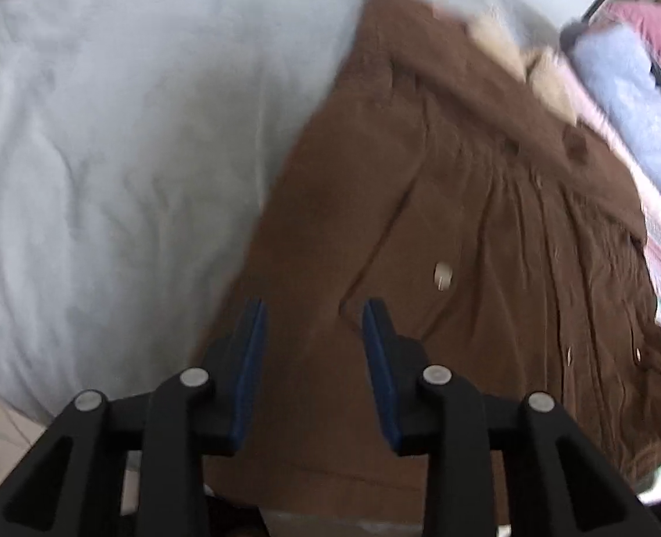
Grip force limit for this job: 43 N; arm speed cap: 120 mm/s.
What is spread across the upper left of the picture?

A pale grey cloth or sheet

Distance, the brown coat seen at (x=474, y=232) to the spot at (x=595, y=261)?

around 0.205 m

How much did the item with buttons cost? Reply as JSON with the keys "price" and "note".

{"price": null, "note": "The photo can't show what it cost."}

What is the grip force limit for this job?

The grip force limit is 43 N.

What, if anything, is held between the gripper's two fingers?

Nothing; the fingers are open

